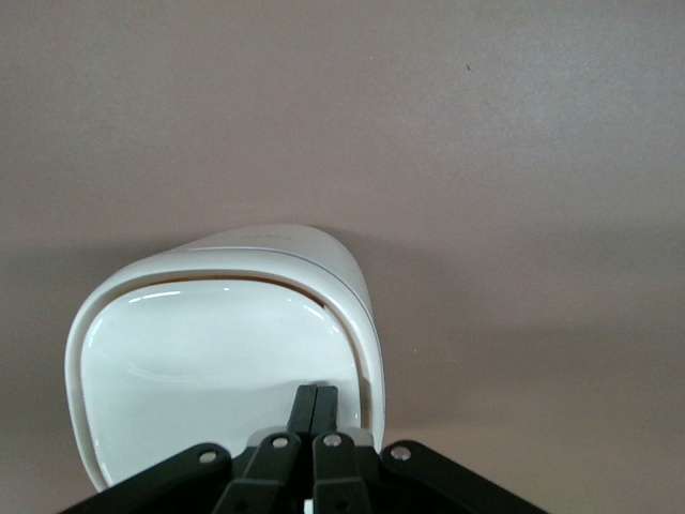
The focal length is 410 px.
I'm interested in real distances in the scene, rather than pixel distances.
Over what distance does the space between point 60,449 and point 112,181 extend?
0.219 m

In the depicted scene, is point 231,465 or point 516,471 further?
point 516,471

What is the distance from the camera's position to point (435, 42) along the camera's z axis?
256mm

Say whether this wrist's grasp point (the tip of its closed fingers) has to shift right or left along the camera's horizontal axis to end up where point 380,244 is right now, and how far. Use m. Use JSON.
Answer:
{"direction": "right", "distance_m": 0.032}

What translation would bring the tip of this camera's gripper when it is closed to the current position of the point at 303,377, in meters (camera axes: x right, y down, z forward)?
(-0.007, -0.008, 0.000)

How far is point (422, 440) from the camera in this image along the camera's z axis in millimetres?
312

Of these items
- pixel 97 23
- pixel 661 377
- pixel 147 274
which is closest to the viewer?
pixel 147 274

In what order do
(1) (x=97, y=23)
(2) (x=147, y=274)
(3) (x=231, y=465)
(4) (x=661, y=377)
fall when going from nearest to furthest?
(3) (x=231, y=465) → (2) (x=147, y=274) → (1) (x=97, y=23) → (4) (x=661, y=377)

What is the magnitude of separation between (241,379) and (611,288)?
25.8 cm

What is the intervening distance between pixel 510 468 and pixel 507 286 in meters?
0.146

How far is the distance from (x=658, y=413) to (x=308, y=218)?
0.293 metres

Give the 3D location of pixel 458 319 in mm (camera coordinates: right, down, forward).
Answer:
(79, 44, 291)

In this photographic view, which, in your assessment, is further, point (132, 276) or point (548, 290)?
point (548, 290)

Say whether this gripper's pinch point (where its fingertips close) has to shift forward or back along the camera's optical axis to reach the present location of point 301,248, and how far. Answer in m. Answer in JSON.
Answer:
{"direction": "forward", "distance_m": 0.052}

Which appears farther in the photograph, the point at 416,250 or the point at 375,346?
the point at 416,250

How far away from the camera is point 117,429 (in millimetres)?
165

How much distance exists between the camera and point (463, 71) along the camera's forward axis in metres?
0.258

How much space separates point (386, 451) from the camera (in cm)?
10.5

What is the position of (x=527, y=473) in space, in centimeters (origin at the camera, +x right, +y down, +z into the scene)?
(13.8, 16.7, 31.5)

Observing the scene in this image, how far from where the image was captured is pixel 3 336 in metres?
0.305

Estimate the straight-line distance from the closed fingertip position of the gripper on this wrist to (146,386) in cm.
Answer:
6.8

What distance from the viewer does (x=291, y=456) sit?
0.104m

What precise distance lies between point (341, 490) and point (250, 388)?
0.272ft

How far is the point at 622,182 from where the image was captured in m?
0.269

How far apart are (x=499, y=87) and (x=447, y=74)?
0.110 feet

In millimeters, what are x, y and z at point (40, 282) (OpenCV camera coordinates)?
(-222, 18, 295)

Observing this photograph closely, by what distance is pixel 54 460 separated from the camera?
32.5 centimetres
